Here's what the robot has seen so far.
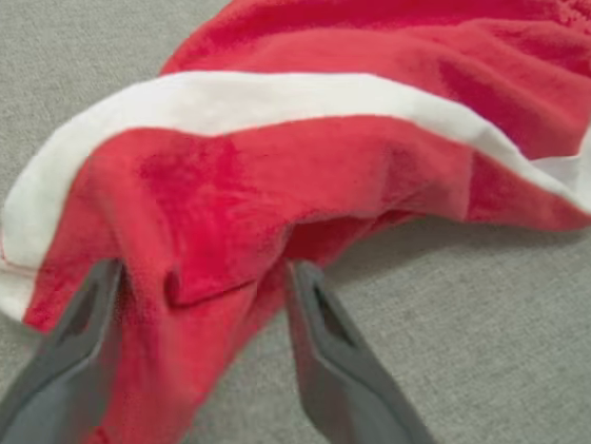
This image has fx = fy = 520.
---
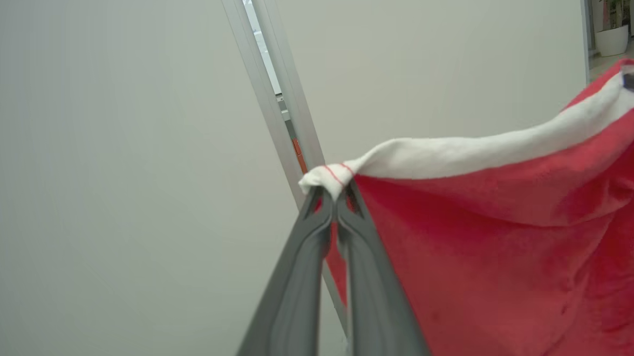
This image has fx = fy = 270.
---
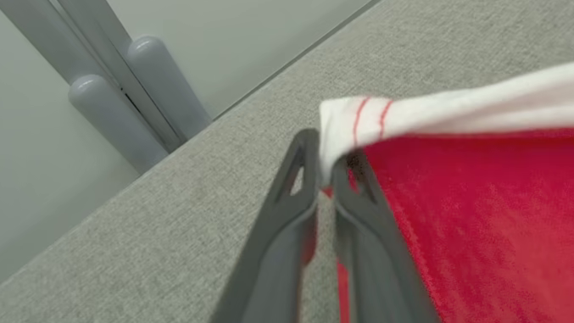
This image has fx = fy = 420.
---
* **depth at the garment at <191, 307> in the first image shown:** 10.5 cm
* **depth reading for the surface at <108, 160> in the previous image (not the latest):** 38.9 cm
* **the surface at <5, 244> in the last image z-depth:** 45.0 cm
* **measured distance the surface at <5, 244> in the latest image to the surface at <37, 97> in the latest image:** 18.7 cm
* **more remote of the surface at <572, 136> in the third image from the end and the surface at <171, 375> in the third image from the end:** the surface at <572, 136> in the third image from the end
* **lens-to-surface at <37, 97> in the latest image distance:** 35.6 cm
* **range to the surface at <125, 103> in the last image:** 39.9 cm
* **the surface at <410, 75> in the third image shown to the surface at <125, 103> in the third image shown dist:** 30.2 cm
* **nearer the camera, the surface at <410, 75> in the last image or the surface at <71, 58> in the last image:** the surface at <410, 75> in the last image
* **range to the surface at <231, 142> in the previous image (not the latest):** 43.8 cm
